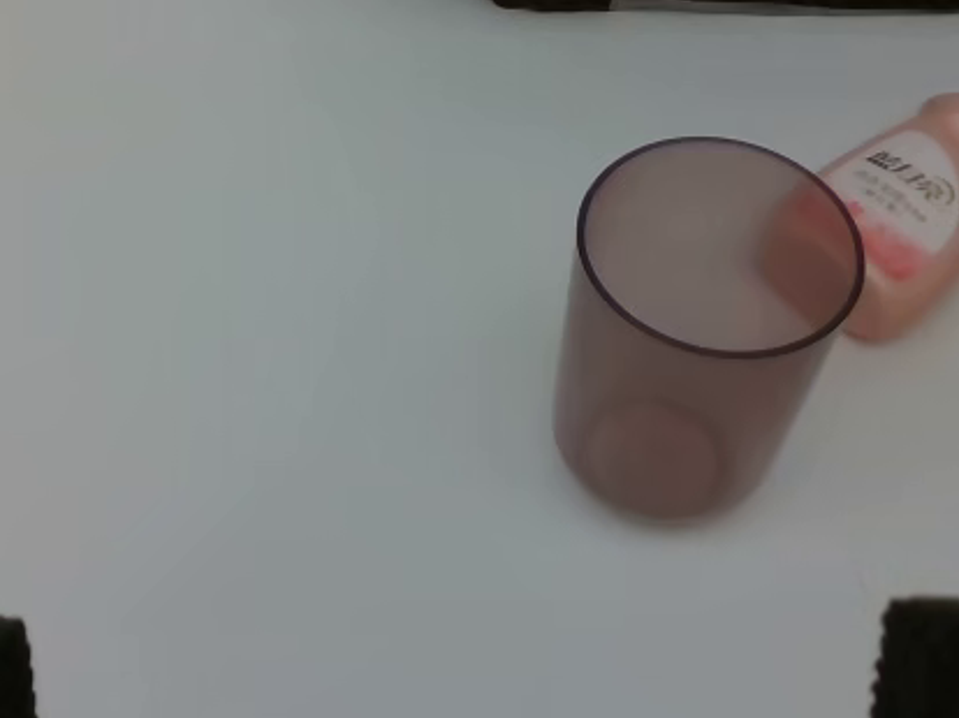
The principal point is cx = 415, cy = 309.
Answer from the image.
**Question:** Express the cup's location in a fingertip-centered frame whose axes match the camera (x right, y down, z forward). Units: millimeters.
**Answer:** [77, -26, 259]

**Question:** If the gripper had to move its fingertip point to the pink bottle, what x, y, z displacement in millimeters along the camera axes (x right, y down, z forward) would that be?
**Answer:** [149, -60, 299]

